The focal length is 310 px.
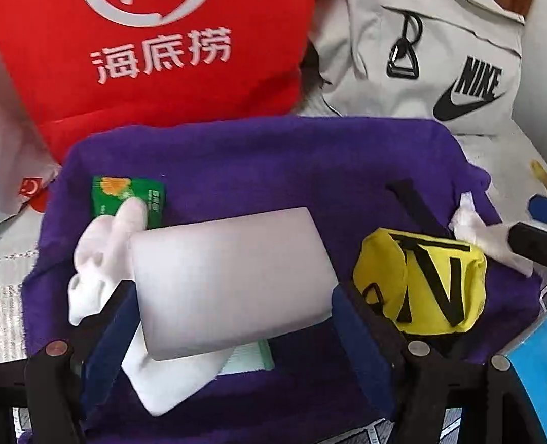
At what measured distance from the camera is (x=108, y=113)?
0.655ft

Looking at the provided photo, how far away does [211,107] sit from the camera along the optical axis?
0.754 feet

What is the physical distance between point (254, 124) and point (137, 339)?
17.1 centimetres

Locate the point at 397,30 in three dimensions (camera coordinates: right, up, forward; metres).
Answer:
(0.117, 0.166, 0.224)

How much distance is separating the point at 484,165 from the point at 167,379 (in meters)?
0.373

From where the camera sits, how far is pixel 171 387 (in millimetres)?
135

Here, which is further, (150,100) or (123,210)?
(150,100)

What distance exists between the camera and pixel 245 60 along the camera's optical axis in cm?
20.4

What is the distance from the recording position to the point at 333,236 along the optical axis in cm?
22.2

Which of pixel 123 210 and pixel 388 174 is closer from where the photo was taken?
pixel 123 210

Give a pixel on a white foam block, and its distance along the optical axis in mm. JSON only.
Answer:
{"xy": [231, 278], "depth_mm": 116}

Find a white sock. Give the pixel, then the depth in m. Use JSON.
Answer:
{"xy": [104, 257], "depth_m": 0.136}

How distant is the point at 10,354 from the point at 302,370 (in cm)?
19.5

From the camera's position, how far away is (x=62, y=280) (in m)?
0.147

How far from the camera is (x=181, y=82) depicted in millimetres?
202

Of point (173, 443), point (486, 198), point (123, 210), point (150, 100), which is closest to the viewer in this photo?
point (173, 443)

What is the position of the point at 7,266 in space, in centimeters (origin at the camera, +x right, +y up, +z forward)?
(-20.0, -3.9, 17.2)

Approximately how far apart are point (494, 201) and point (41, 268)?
0.396 m

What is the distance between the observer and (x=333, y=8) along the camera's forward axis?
23.2 centimetres
